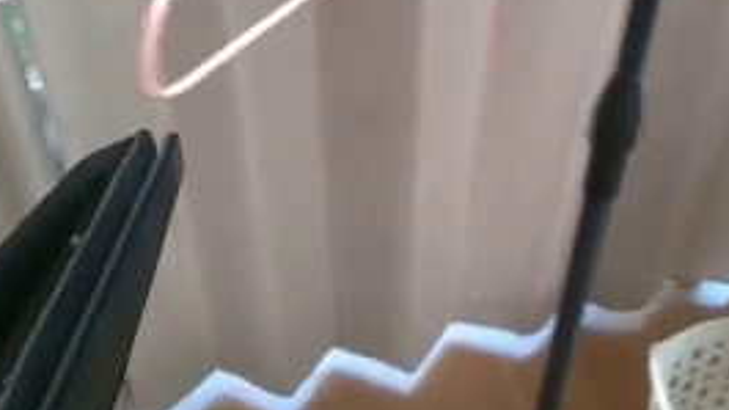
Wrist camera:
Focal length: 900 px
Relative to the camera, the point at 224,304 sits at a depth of one hundred twenty-eight centimetres.
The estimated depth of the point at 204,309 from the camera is one hundred twenty-nine centimetres.
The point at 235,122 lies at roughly one hundred two centimetres from the camera.
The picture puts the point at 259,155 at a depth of one hundred seven centimetres.
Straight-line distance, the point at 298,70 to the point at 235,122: nine centimetres.
